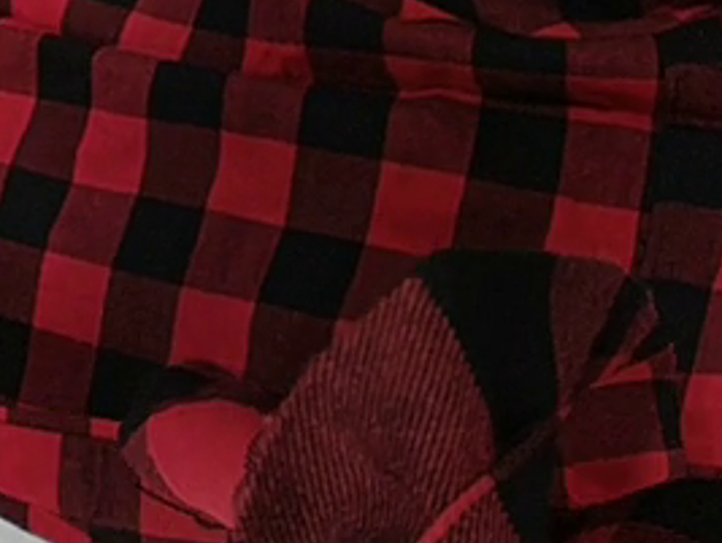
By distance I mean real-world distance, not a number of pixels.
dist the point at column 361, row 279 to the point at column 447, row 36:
11.6 centimetres.
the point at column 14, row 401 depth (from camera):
45.1 centimetres.
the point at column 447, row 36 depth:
39.5 centimetres.
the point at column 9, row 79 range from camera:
48.1 centimetres.
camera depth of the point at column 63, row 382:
44.6 centimetres.
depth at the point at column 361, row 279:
42.1 centimetres.
